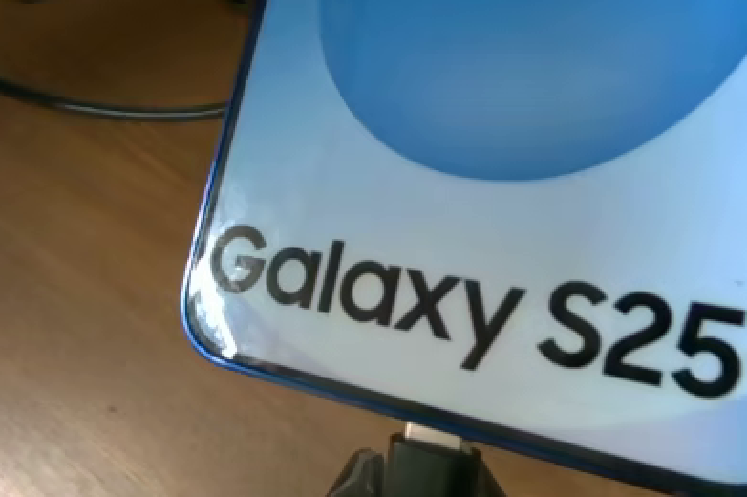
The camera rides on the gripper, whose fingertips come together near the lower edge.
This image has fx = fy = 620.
- How far is the phone from the end of the gripper fingers?
(a) 2.0 centimetres
(b) 4.4 centimetres
- b
